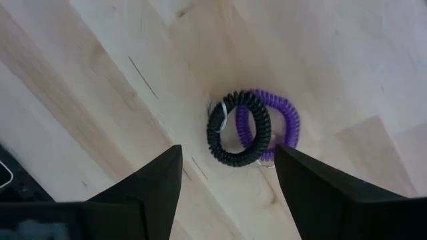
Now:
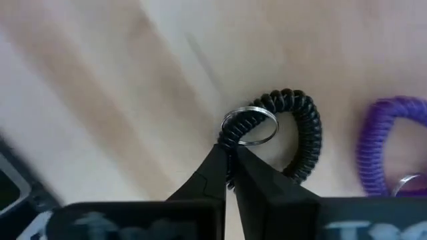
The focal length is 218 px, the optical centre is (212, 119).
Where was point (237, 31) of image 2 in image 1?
[159, 56]
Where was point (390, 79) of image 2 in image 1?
[248, 82]
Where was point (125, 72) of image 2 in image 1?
[90, 84]
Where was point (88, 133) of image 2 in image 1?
[65, 129]
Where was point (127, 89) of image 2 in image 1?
[93, 95]
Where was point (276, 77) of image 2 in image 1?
[185, 84]
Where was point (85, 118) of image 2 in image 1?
[63, 118]
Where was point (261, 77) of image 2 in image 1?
[177, 84]
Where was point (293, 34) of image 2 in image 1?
[191, 58]
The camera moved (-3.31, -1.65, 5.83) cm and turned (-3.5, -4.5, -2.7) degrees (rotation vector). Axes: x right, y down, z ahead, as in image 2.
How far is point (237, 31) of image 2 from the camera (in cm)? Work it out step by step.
In image 1: (159, 56)
Lens distortion: small
Corrected for the turn = (159, 56) rotated by (3.5, 4.5, 2.7) degrees = (179, 40)
Parallax in x = 179 − 237 = -58 px
Pixels from centre = 179 − 212 = -33 px
Depth = (focal length × move right − pixels from centre × move ahead) / parallax = (218 × (-3.31) − (-33) × 5.83) / (-58) = (-721.58 − (-192.39)) / (-58) = -529.19 / (-58) = 9.1 cm
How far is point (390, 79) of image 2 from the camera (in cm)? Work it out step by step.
In image 1: (248, 82)
Lens distortion: small
Corrected for the turn = (248, 82) rotated by (3.5, 4.5, 2.7) degrees = (269, 70)
Parallax in x = 269 − 390 = -121 px
Pixels from centre = 269 − 212 = 57 px
Depth = (focal length × move right − pixels from centre × move ahead) / parallax = (218 × (-3.31) − 57 × 5.83) / (-121) = (-721.58 − 332.31) / (-121) = -1053.89 / (-121) = 8.7 cm
